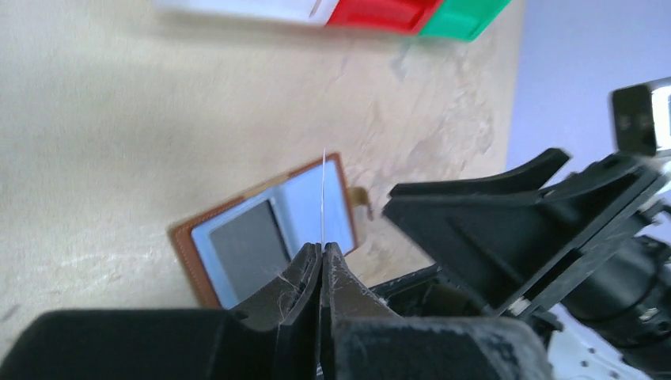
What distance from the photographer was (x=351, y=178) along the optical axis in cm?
34.0

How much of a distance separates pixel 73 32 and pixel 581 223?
27.4 cm

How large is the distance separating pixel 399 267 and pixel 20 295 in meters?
0.348

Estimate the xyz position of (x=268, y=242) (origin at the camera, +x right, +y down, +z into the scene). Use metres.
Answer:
(-0.057, 0.039, 0.268)

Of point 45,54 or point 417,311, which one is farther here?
point 417,311

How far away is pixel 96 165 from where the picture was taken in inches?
7.49

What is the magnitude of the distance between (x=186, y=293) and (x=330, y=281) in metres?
0.181

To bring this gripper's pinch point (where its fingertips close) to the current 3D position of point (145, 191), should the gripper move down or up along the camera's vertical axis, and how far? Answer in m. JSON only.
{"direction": "up", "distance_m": 0.026}

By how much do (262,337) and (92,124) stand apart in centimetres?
20.2

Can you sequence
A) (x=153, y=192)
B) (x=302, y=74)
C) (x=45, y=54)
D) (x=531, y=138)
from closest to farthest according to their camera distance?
(x=45, y=54) → (x=153, y=192) → (x=302, y=74) → (x=531, y=138)

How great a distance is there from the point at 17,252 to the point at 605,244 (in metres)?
0.293

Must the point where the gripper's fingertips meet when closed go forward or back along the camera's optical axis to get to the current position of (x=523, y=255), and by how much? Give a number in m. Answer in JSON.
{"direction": "forward", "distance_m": 0.026}

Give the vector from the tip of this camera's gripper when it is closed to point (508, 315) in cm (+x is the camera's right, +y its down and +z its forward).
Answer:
(9.6, 3.9, 2.9)

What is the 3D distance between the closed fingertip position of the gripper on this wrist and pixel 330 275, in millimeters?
48

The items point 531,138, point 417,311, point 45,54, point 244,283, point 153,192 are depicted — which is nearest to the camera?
point 45,54

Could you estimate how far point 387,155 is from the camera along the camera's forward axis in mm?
375

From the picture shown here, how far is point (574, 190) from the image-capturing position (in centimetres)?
15.8

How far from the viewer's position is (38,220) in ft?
0.578

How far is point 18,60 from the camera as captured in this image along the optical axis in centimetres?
16.3

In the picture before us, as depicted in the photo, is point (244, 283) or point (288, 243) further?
point (288, 243)

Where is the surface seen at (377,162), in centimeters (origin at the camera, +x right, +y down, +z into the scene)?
(4.0, -3.3, 36.6)

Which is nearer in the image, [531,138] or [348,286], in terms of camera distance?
[348,286]

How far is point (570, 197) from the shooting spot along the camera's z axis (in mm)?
161

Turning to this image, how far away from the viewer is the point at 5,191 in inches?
6.53

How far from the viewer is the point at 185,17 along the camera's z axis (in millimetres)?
212

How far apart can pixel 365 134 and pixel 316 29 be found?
110 millimetres

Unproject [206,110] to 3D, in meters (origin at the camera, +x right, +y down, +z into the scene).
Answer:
(-0.091, -0.056, 0.230)
